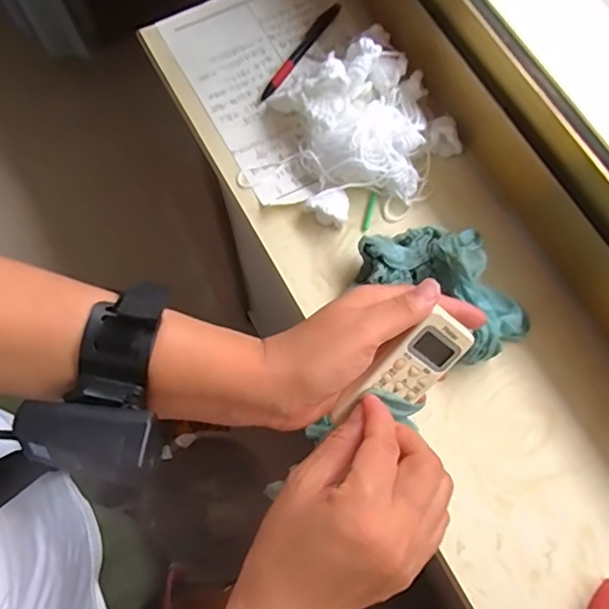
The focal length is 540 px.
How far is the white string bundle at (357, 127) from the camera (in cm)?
48.7
